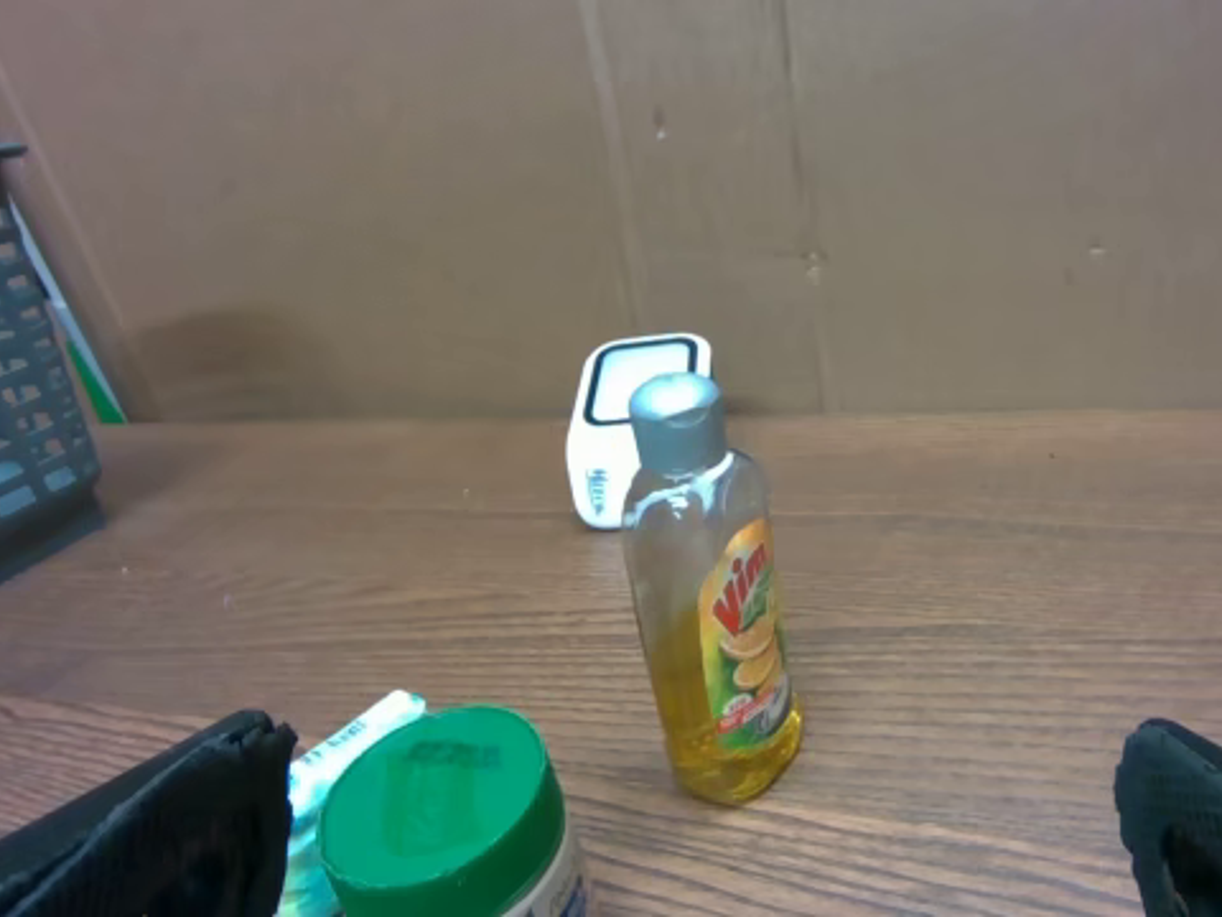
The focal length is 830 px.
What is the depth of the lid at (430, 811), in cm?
23.3
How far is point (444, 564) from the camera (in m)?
0.519
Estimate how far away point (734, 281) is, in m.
0.630
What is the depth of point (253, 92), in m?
0.701
